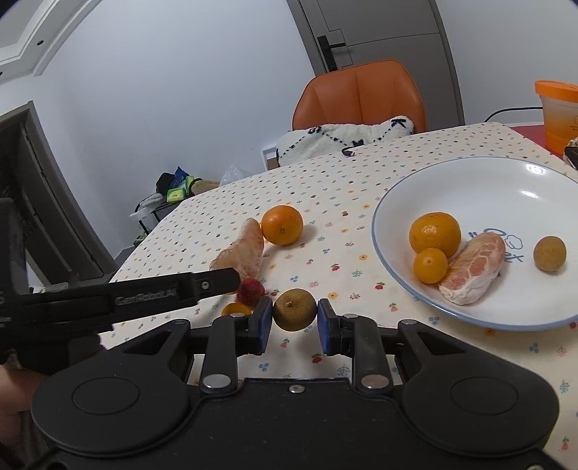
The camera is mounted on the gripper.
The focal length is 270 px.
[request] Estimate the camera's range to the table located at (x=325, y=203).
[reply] 341 millimeters
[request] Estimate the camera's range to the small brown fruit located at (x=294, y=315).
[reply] 129 millimeters
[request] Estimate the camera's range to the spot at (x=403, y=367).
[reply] 78 millimeters
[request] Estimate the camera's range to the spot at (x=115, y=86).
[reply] 1506 millimeters
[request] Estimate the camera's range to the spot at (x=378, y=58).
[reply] 1306 millimeters
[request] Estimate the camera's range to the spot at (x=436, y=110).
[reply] 1426 millimeters
